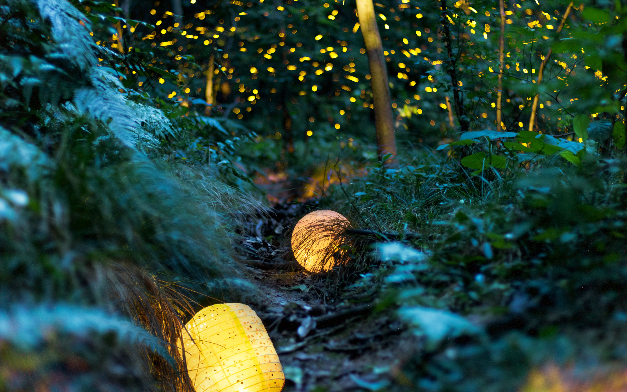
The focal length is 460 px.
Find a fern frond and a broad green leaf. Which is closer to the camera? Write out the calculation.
Fern frond: pixel (113, 110), depth ≈ 181.8 cm
Broad green leaf: pixel (437, 323), depth ≈ 123.9 cm
Compare the depths: 123.9 < 181.8
Closer: broad green leaf
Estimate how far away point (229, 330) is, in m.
1.96
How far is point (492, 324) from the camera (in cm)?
129.1
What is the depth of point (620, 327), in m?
1.29
